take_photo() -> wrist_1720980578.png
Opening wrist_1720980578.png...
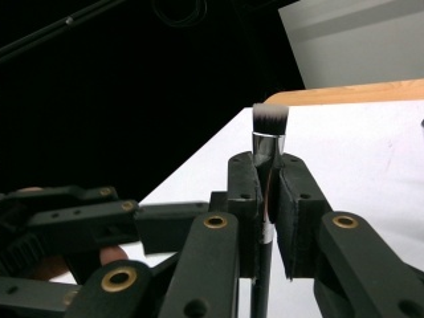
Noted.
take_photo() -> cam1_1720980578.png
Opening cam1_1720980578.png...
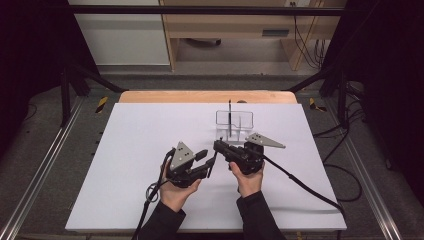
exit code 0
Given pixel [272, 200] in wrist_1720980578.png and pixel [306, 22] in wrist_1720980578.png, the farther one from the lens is pixel [306, 22] in wrist_1720980578.png.
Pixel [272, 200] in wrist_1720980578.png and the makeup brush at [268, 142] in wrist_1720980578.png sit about 20 mm from each other.
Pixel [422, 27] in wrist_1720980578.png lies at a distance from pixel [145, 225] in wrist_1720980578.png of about 1488 mm.
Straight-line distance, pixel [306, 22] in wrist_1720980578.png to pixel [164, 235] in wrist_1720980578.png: 1647 mm.
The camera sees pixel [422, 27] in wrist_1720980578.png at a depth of 1132 mm.
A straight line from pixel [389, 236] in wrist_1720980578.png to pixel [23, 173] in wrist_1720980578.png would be 1181 mm long.
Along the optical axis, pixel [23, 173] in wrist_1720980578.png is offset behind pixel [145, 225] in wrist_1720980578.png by 967 mm.
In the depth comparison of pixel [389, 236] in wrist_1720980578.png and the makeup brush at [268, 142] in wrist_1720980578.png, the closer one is the makeup brush at [268, 142] in wrist_1720980578.png.
